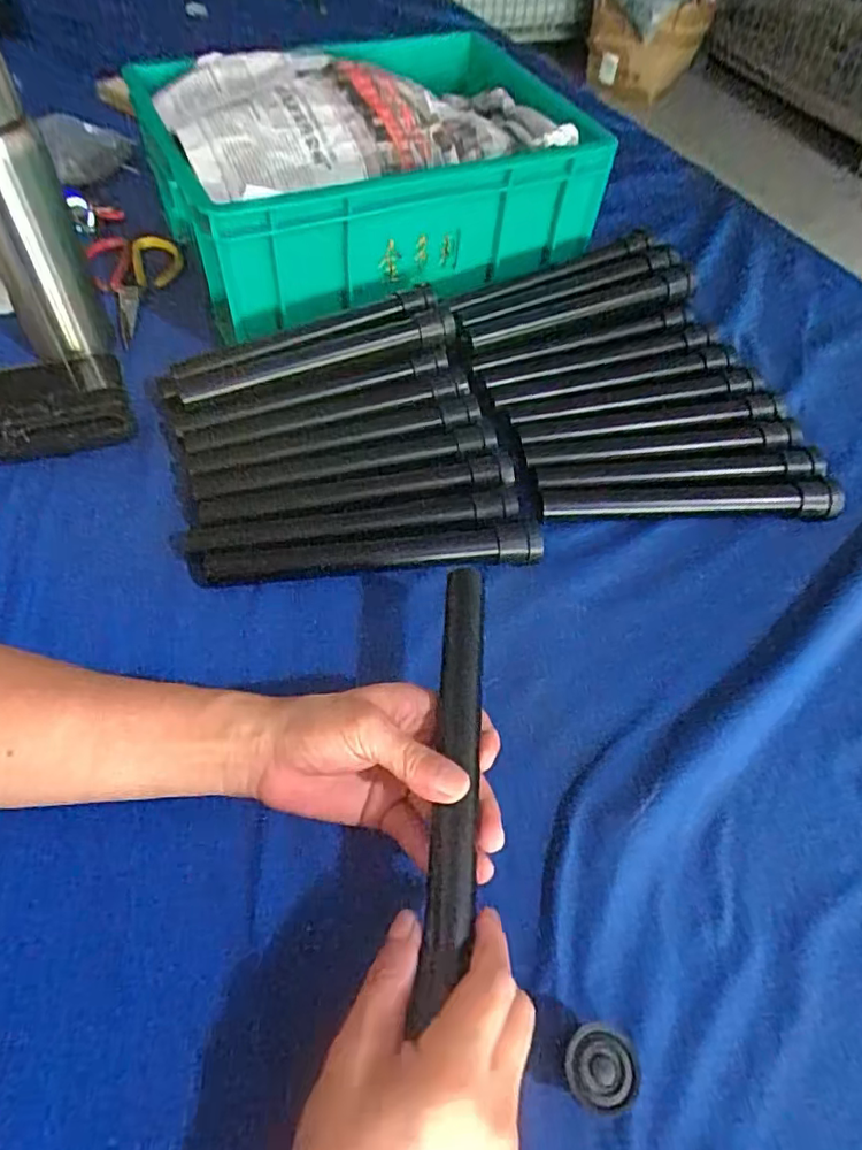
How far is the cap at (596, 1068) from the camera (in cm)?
32.3
